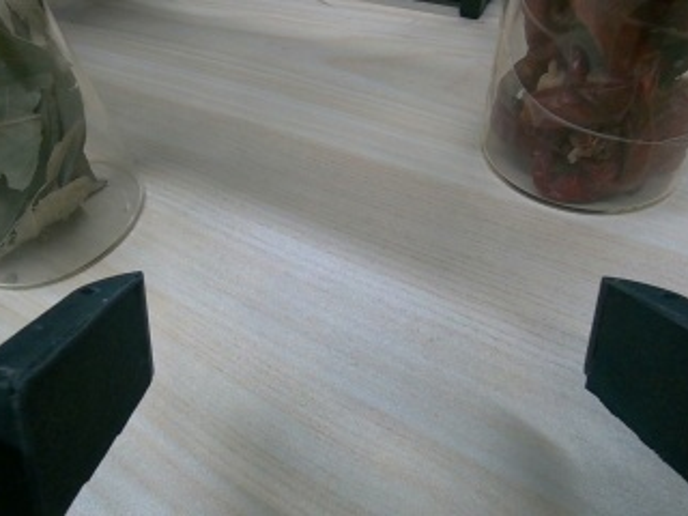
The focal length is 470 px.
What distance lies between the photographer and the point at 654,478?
0.102 metres

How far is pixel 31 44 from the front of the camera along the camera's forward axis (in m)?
0.120

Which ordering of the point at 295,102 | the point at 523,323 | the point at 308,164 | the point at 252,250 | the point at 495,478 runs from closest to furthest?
the point at 495,478, the point at 523,323, the point at 252,250, the point at 308,164, the point at 295,102

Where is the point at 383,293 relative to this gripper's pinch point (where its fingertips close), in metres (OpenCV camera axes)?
(0.007, 0.004, 0.022)

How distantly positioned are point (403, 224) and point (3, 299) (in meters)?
0.129

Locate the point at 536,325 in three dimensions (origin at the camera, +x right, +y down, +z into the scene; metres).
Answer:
(0.051, 0.018, 0.126)

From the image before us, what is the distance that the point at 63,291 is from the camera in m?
0.144

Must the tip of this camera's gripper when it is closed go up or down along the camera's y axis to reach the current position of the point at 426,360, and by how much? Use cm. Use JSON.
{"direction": "down", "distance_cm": 2.0}

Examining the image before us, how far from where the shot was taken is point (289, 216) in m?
0.157

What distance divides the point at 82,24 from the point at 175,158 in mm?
153

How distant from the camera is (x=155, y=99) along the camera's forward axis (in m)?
0.207

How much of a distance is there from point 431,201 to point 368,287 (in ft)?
0.131

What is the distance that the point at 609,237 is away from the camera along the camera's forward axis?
0.467 ft

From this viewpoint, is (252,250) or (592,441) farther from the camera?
(252,250)

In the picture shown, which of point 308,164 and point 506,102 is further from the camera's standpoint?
point 308,164

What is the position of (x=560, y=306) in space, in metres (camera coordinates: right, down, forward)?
(0.058, 0.013, 0.129)

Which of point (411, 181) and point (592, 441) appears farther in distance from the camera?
point (411, 181)

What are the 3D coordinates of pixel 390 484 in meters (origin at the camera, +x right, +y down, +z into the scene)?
(0.010, 0.050, 0.104)

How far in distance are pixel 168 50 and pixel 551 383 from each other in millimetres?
230

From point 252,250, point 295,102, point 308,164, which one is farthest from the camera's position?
point 295,102

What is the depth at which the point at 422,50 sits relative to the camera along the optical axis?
8.43 inches

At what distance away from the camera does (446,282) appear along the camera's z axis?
0.136m

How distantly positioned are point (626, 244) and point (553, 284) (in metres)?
0.028

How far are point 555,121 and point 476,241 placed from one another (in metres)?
0.040

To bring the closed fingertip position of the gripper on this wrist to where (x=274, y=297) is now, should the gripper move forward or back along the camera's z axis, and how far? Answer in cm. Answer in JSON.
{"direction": "forward", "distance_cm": 2.4}

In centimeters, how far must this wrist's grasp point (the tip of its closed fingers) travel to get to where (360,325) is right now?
2.1

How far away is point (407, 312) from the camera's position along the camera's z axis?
0.430 feet
